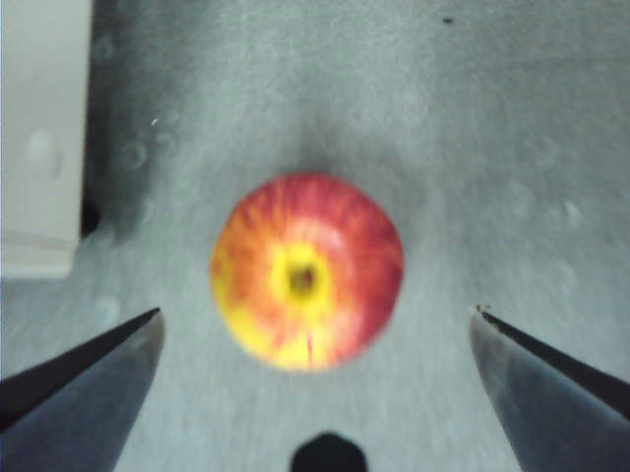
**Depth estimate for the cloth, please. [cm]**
No cloth in view, so I can't say.

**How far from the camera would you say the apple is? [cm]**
Roughly 16 centimeters

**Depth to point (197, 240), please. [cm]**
Roughly 23 centimeters

